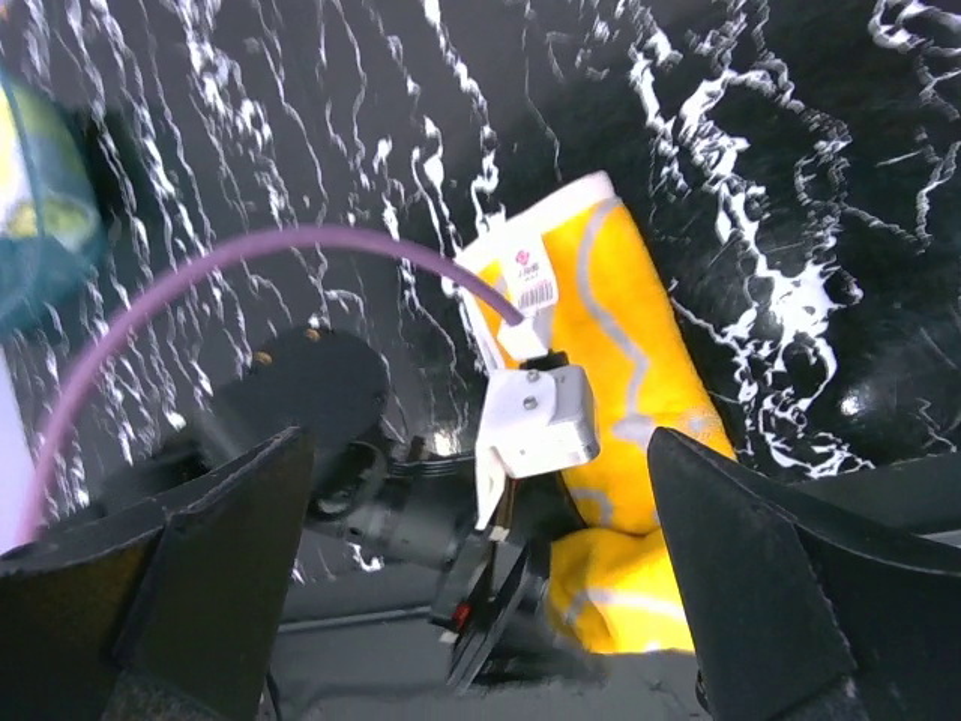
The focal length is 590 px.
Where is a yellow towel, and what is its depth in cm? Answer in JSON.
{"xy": [611, 597], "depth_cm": 32.5}
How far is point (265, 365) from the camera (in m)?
0.227
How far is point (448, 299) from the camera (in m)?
0.402
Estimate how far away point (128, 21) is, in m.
0.552
